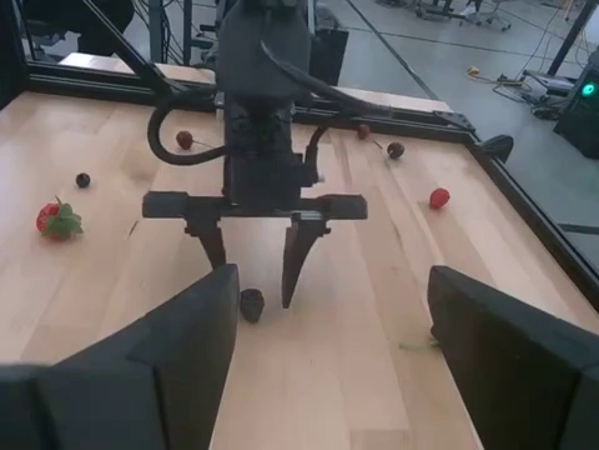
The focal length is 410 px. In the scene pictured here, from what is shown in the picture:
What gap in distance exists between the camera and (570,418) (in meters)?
0.061

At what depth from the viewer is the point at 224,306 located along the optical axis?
0.303 feet

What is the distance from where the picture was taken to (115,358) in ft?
0.198

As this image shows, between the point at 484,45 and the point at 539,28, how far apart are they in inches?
22.44

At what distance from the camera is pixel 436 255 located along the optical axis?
456mm

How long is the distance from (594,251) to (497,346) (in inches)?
97.38

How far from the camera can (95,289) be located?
33.9 cm

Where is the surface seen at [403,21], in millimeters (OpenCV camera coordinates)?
(1251, -2434, 4841)

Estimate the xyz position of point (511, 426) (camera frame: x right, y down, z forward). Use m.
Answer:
(0.039, 0.037, 0.075)

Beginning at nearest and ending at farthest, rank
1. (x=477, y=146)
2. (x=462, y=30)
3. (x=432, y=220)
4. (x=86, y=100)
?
1. (x=432, y=220)
2. (x=86, y=100)
3. (x=477, y=146)
4. (x=462, y=30)

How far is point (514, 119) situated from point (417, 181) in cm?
332.8

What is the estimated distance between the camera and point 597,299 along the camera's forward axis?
43.6 centimetres

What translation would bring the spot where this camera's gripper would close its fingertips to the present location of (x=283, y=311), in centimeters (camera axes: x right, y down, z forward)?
(-2.2, 5.9, 24.8)

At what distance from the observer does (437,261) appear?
44.9cm

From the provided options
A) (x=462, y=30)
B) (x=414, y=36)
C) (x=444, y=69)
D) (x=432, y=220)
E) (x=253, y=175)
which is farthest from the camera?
(x=462, y=30)

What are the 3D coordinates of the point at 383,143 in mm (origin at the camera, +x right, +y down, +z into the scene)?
(136, -132, 657)

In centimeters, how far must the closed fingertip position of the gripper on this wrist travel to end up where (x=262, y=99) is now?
19.0

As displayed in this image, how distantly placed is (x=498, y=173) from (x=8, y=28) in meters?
0.732

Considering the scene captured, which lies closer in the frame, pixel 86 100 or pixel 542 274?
pixel 542 274

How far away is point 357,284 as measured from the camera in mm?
400

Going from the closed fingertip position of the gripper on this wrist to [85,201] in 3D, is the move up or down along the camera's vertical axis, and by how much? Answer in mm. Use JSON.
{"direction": "up", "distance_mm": 43}

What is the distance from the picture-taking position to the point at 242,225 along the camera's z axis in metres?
0.439

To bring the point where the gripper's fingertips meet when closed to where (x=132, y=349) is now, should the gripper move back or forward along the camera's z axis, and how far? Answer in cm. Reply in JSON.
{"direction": "back", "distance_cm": 4.6}

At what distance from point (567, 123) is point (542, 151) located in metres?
0.526

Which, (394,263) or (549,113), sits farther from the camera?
(549,113)

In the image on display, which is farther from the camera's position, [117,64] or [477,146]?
[117,64]

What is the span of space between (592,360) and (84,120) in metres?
0.627
